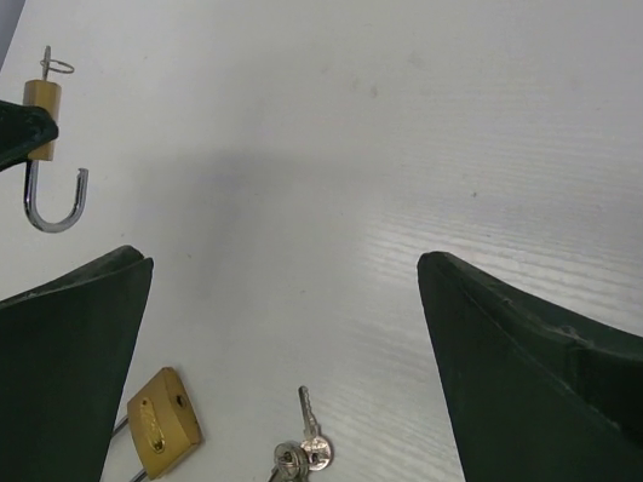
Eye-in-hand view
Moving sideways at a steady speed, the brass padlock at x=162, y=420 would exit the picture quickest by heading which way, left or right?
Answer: Left
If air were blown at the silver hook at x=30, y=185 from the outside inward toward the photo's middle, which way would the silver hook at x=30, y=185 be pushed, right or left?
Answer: Right
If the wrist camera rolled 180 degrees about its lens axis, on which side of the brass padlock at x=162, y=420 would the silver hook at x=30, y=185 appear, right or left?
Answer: Right
